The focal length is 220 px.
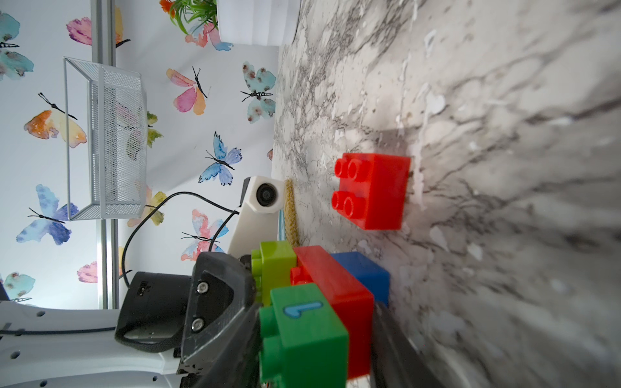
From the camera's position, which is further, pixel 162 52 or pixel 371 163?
pixel 162 52

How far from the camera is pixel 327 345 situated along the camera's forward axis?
0.062m

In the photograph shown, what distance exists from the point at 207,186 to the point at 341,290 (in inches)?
24.85

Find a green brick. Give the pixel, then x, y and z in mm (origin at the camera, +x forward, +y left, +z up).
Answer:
(302, 339), at (62, 3, -39)

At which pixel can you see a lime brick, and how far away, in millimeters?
[277,265], 119 millimeters

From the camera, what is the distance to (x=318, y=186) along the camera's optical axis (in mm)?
214

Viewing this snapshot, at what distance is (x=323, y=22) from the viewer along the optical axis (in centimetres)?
22.3

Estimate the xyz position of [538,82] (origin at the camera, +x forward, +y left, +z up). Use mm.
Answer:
(55, -58, 26)

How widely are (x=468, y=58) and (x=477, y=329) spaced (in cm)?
8.2

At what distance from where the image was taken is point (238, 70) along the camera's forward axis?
59.9 cm

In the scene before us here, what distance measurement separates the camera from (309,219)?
239 millimetres

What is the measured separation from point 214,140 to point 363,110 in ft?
1.889

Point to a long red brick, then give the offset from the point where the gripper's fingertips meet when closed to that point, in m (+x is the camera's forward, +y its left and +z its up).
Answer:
(335, 299), offset (-0.014, -0.008, 0.014)

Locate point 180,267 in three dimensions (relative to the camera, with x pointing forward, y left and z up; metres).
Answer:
(0.645, 0.391, -0.207)

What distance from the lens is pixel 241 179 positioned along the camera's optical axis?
2.141 feet

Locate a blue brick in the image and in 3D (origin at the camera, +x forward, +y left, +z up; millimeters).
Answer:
(364, 273), at (106, -26, -37)

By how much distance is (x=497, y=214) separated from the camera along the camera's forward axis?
6.3 cm

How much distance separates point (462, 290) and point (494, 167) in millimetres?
38

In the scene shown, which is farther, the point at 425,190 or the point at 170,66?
the point at 170,66

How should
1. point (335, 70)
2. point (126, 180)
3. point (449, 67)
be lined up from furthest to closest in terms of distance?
point (126, 180)
point (335, 70)
point (449, 67)

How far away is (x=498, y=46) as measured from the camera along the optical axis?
64 mm
